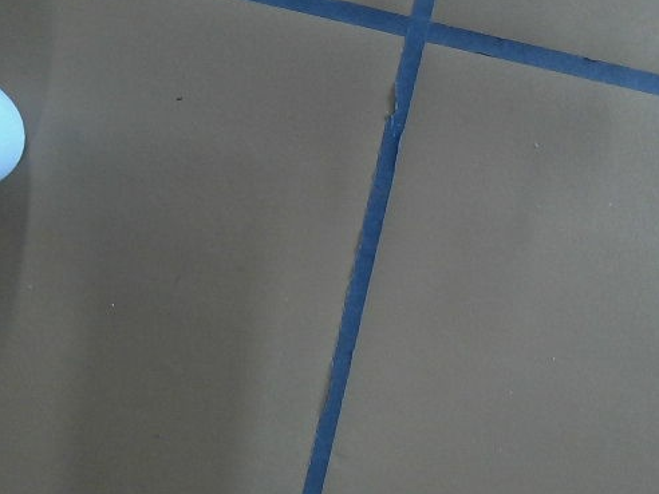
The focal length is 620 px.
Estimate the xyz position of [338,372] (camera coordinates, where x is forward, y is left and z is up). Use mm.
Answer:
(332, -5, -67)

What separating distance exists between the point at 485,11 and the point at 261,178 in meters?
0.142

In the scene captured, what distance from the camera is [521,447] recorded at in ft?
1.089

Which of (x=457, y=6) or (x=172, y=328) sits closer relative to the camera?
(x=457, y=6)

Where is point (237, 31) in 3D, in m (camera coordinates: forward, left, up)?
(0.316, 0.046, 0.109)

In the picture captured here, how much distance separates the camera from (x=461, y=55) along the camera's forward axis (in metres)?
0.313

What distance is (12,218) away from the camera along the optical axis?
329 mm

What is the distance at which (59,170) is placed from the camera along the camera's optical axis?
326mm

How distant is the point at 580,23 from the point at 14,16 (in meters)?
0.286

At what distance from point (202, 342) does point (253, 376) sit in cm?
3.3

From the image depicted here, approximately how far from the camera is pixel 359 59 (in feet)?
1.033

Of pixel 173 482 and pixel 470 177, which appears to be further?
pixel 173 482

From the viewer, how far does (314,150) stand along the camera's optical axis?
32.0 cm

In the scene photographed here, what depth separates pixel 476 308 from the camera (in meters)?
0.325

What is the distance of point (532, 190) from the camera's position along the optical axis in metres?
0.318

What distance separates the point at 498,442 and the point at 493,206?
12.8 cm

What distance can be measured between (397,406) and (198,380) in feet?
0.351

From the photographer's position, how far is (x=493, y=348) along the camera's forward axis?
327 millimetres

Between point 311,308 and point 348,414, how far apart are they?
0.061 metres

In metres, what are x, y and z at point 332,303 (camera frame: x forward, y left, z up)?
(0.328, -0.002, -0.030)
